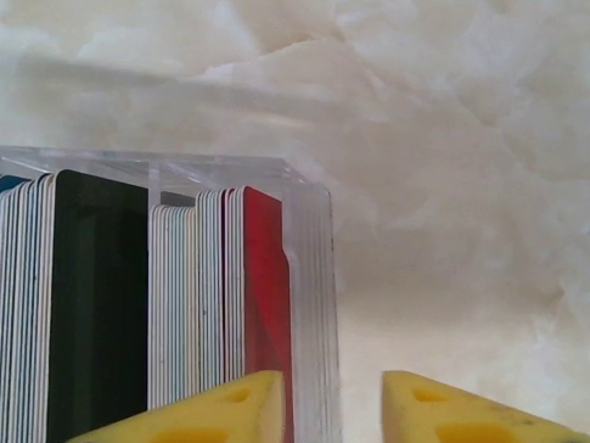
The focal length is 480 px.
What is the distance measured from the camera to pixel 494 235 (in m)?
0.177

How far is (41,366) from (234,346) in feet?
0.120

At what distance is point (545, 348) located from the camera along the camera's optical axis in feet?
0.567

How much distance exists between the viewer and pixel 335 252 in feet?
0.560

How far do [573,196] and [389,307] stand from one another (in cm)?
8.7

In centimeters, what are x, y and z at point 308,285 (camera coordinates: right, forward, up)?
(0.5, 16.6, -2.2)

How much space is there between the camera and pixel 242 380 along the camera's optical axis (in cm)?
8.6

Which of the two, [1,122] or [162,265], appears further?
[1,122]

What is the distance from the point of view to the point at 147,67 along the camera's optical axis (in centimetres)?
17.4

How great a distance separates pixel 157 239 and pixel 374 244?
0.294 ft

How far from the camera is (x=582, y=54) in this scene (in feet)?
0.621

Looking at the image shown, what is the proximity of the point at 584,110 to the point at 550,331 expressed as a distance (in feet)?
0.298

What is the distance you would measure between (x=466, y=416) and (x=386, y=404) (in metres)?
0.019

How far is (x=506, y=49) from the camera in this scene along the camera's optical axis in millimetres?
186

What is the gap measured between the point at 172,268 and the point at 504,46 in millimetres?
160

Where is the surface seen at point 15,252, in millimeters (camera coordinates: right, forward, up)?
(-56, 99, -6)

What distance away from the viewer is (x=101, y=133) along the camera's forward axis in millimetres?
169

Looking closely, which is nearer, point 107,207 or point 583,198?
point 107,207

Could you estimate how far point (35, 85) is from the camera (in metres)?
0.170

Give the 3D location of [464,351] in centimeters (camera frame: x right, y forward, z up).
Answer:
(6.1, 17.0, -4.7)

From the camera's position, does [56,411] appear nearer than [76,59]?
Yes
